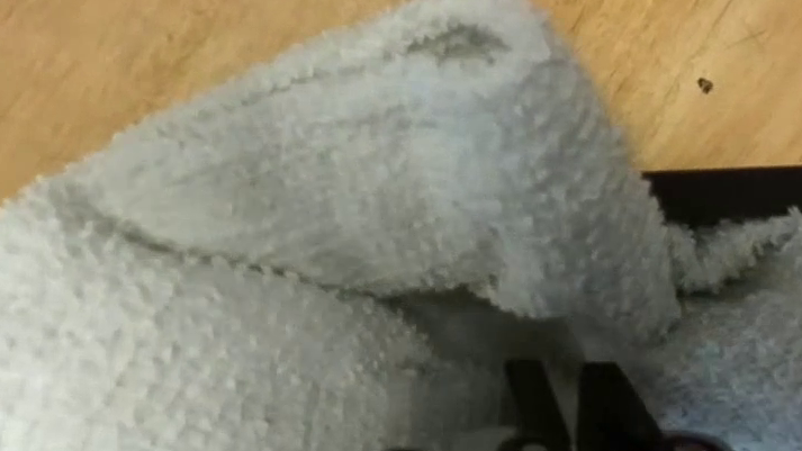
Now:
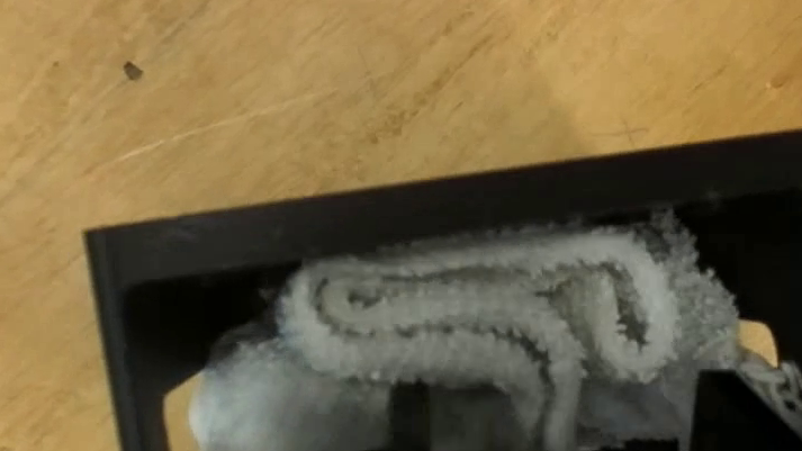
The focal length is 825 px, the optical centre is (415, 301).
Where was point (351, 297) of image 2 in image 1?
moved
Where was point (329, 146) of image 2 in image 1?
out of view
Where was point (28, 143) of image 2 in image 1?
out of view
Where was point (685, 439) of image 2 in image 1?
moved
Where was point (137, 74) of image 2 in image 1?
out of view
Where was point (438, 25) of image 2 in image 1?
out of view
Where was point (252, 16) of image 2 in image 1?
out of view
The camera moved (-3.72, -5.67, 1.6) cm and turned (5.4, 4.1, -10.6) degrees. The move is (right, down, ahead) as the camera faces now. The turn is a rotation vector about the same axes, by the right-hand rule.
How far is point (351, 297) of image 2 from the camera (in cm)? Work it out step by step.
In image 1: it moved, so can't triangulate
Depth by eye ≈ 15.8 cm
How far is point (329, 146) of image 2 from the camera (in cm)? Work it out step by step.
In image 1: out of view, so can't triangulate
Depth by eye ≈ 27.7 cm
